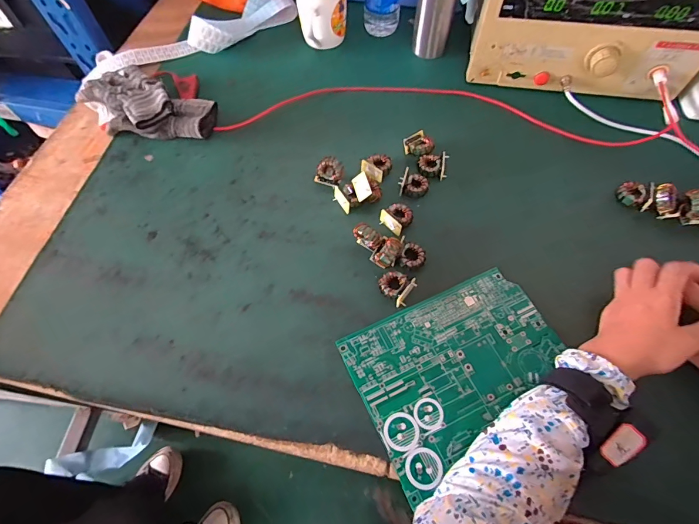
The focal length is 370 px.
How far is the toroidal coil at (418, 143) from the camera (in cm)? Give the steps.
Endpoints: (402, 143), (434, 143)
Real span: about 4.6 cm
Apparent span = 434 - 402 = 32 px
Depth = focal length * real span / apparent span = 370 * 4.6 / 32 = 53.2 cm
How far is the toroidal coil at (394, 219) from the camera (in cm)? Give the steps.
Endpoints: (381, 209), (405, 228)
Real span: about 4.0 cm
Apparent span = sqrt((405 - 381)^2 + (228 - 209)^2) = 31 px
Depth = focal length * real span / apparent span = 370 * 4.0 / 31 = 47.7 cm
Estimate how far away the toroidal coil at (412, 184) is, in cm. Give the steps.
Endpoints: (408, 166), (408, 197)
Real span: about 4.2 cm
Apparent span = 197 - 166 = 31 px
Depth = focal length * real span / apparent span = 370 * 4.2 / 31 = 50.1 cm
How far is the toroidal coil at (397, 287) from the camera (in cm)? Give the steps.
Endpoints: (379, 278), (409, 295)
Real span: about 4.0 cm
Apparent span = sqrt((409 - 379)^2 + (295 - 278)^2) = 34 px
Depth = focal length * real span / apparent span = 370 * 4.0 / 34 = 43.5 cm
